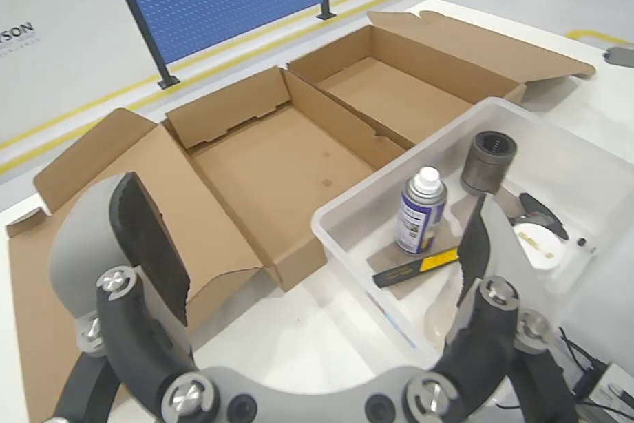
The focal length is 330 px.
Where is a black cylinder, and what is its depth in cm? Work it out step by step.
Position in the image: (490, 156)
Edge pixels: (472, 194), (500, 132)
Apparent size = sqrt((500 - 472)**2 + (194 - 132)**2) = 68 px
Real size ~ 8.3 cm
Depth = focal length * real size / apparent size = 330 * 8.3 / 68 = 40.3 cm
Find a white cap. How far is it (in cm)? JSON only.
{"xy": [425, 182], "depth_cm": 30.7}
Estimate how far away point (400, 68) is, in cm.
64.0
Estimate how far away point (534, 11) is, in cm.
245.2
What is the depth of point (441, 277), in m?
0.358
